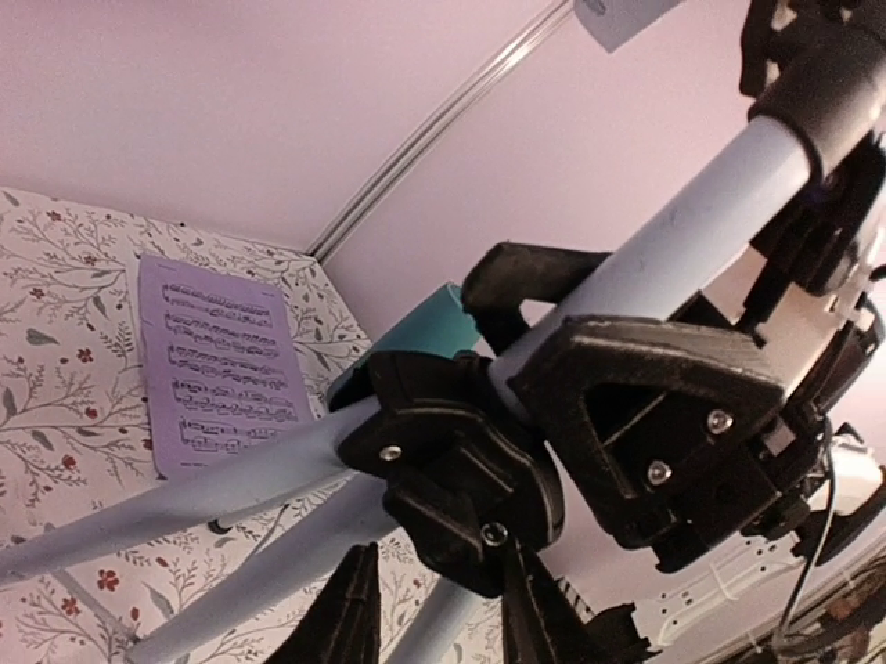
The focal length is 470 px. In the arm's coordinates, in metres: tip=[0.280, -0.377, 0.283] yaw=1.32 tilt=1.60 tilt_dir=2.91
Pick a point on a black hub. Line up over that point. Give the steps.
Black hub: at (443, 471)
Where the gripper would land: (440, 564)
Gap right in the image ~ -0.013 m
Gap up in the image ~ 0.008 m
Image right, in the arm's axes = (cos(yaw), sin(yaw)) = (cos(1.32), sin(1.32)) = (0.248, 0.969)
Image up, in the arm's axes = (-sin(yaw), cos(yaw)) = (-0.969, 0.248)
Move = gap right * image right + gap up * image up = -0.013 * (0.248, 0.969) + 0.008 * (-0.969, 0.248) = (-0.011, -0.011) m
Target = tip + move = (0.280, -0.377) + (-0.011, -0.011) = (0.269, -0.388) m
Length of the move = sqrt((-0.011)**2 + (-0.011)**2) = 0.016 m
Lined up before moving (within 0.02 m)? 0.016 < 0.02, so yes
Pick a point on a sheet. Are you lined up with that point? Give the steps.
Sheet: at (222, 367)
Where the gripper would land: (440, 564)
Gap right in the image ~ -0.068 m
Gap up in the image ~ 0.349 m
Image right, in the arm's axes = (cos(yaw), sin(yaw)) = (cos(1.32), sin(1.32)) = (0.248, 0.969)
Image up, in the arm's axes = (-sin(yaw), cos(yaw)) = (-0.969, 0.248)
Move = gap right * image right + gap up * image up = -0.068 * (0.248, 0.969) + 0.349 * (-0.969, 0.248) = (-0.355, 0.021) m
Target = tip + move = (0.280, -0.377) + (-0.355, 0.021) = (-0.075, -0.356) m
Length of the move = sqrt((-0.355)**2 + 0.021**2) = 0.356 m
Lined up (within 0.02 m)? 0.356 >= 0.02, so no
